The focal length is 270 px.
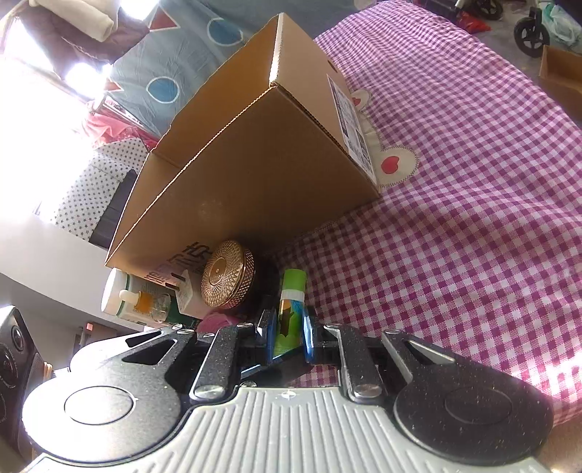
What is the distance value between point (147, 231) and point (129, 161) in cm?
130.8

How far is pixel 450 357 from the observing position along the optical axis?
0.065 meters

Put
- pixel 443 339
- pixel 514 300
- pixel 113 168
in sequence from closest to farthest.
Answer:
pixel 514 300
pixel 443 339
pixel 113 168

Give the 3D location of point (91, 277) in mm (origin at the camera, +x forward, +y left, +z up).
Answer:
(848, 767, -110)

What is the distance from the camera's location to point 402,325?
0.463 ft

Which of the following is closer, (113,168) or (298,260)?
(298,260)

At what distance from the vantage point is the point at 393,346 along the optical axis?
0.076 meters

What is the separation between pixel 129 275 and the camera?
0.812 feet

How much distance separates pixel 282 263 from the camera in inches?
8.99

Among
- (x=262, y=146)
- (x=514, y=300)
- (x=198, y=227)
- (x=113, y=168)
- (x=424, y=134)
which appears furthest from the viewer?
(x=113, y=168)

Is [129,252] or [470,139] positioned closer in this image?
[470,139]

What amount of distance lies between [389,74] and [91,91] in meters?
2.188

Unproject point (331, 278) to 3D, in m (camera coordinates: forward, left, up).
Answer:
(0.188, -0.030, -0.021)

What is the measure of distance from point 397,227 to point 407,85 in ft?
0.503

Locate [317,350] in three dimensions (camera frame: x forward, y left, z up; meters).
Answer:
(0.091, -0.010, -0.036)

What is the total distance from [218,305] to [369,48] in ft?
1.141

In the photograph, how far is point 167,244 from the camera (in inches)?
9.45

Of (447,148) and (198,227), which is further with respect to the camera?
(198,227)

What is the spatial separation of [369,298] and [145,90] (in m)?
1.814

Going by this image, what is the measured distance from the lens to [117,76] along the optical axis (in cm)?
119.6

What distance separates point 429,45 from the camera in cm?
20.2

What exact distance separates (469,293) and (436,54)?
0.772 ft

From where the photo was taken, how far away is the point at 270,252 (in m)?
0.245
